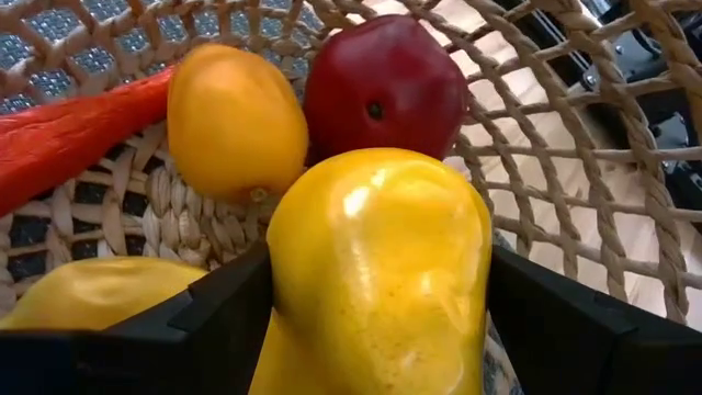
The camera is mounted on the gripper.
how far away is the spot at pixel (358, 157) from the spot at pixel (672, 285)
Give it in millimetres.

143 mm

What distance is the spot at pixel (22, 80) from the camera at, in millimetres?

150 mm

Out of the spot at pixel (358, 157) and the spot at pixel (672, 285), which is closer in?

The spot at pixel (358, 157)

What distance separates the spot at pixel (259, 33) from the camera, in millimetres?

201 mm

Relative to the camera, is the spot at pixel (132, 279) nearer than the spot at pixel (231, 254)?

Yes

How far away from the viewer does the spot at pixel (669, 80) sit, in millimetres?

130 mm

